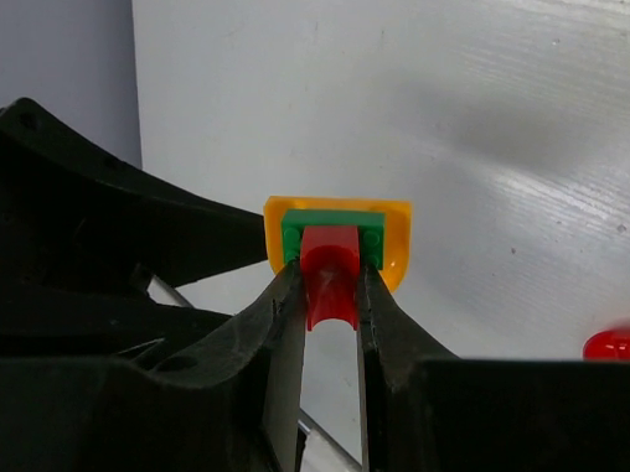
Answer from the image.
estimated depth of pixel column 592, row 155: 23.9 cm
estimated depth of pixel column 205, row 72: 48.1 cm
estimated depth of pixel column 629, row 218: 23.4 cm
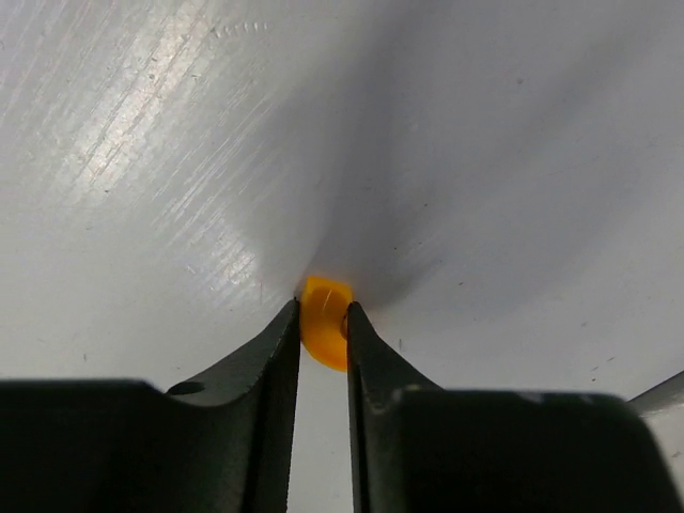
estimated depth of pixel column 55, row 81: 10.7 cm
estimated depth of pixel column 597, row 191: 13.3 cm
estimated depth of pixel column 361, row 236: 13.6 cm
